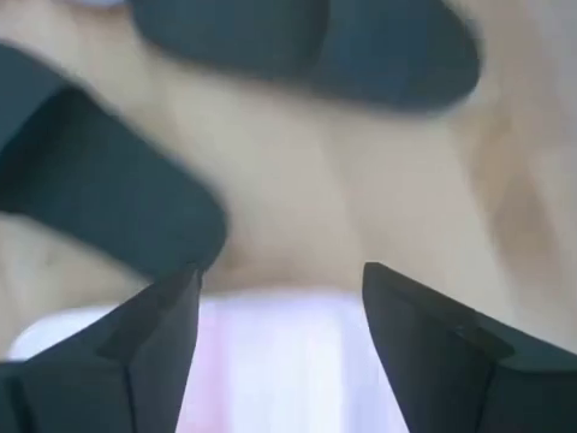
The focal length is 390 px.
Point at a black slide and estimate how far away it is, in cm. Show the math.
Position in the image: (9, 128)
Endpoints: (13, 213), (91, 97)
Span in pixels = √((91 − 13)² + (213 − 97)²) = 140 px
Actual span ≈ 9.3 cm
Distance = focal length × actual span ÷ span in pixels = 390 × 9.3 ÷ 140 = 25.9 cm
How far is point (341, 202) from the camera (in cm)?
26.9
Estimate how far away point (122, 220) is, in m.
0.260
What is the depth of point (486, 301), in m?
0.268
